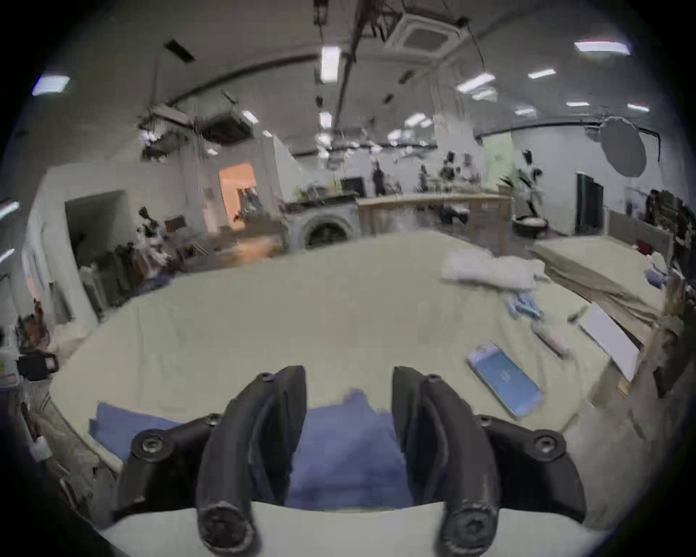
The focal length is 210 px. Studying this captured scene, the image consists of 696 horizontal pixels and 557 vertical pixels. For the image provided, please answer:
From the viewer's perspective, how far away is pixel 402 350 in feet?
1.255

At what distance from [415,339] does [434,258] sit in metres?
0.487

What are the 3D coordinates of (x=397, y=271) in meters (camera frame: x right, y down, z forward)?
(0.176, -0.027, 0.727)

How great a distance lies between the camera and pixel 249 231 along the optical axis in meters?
1.618

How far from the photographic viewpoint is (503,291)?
1.581 feet

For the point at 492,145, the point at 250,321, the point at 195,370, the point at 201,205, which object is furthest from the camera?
the point at 201,205

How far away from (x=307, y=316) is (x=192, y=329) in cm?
40.2

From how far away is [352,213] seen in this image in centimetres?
160.5

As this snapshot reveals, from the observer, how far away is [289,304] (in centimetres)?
62.2

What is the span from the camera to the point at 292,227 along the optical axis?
1589 mm

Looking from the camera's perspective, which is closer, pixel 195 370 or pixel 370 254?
pixel 195 370

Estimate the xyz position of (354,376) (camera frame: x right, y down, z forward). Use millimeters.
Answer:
(12, 178, 347)

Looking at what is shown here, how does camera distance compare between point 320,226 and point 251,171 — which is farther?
point 251,171

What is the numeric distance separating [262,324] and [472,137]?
773.9 cm

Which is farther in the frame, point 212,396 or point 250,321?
point 250,321

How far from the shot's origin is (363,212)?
167.4 centimetres

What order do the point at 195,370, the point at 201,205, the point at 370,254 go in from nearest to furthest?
the point at 195,370, the point at 370,254, the point at 201,205

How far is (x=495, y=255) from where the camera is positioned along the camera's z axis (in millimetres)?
2253

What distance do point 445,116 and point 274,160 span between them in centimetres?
559.8

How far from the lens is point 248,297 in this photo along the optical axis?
2.320 feet

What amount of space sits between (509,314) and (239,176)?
23.946 ft

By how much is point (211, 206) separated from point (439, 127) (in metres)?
7.703

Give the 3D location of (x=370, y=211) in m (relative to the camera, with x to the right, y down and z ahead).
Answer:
(0.188, -0.566, 1.677)
